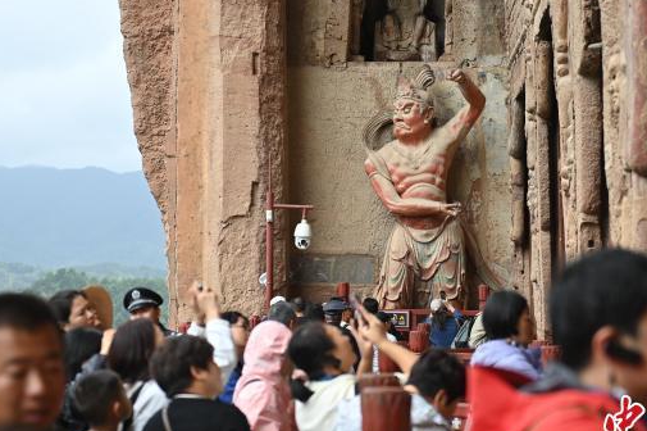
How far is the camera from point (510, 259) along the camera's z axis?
16317 millimetres

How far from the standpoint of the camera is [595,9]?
8850 millimetres

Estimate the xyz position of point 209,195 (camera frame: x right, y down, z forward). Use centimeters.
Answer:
(-137, -24, 1618)

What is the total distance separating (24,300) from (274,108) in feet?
42.6

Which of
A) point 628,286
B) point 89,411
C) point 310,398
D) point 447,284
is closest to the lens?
point 628,286

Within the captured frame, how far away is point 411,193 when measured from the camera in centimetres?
1595

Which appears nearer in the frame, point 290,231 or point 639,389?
point 639,389

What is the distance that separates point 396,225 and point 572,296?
1390 cm

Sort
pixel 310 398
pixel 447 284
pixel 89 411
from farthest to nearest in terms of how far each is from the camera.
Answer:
pixel 447 284 → pixel 310 398 → pixel 89 411

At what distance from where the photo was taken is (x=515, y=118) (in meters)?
15.6

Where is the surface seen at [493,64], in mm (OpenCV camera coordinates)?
(2132, -1883, 16788)

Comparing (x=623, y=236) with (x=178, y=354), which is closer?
(x=178, y=354)

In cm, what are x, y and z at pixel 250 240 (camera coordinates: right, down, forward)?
(-86, 29, 1586)

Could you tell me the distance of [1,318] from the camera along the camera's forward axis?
308 cm

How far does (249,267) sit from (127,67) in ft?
19.1

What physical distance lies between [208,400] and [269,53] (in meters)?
11.6

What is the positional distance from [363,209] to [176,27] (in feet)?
11.0

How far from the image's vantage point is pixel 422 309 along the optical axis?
15.3 meters

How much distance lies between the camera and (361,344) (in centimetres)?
561

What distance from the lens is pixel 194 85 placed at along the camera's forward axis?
16422 millimetres

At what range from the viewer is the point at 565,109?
10212 mm

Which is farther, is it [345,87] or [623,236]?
[345,87]

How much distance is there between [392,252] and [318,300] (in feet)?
4.14
